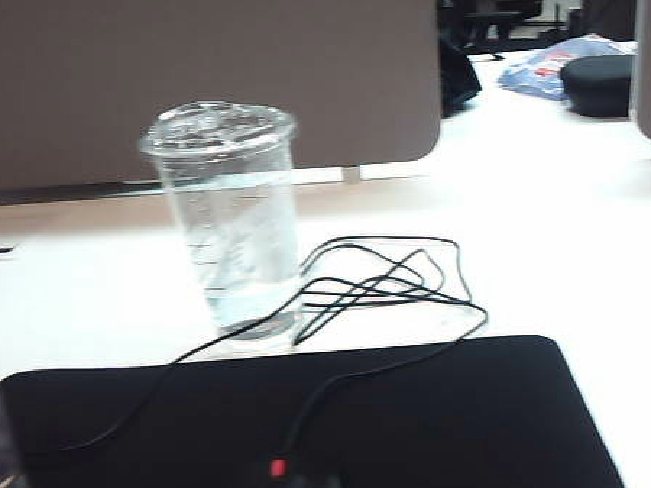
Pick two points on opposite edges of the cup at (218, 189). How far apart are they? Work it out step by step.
Real span ≈ 15.4 cm
Endpoints: (216, 101), (223, 333)
Span in the image = √((223 − 216)² + (333 − 101)²) = 232 px
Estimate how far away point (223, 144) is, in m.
0.381
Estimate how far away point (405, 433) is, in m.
0.349
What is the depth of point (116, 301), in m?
0.519
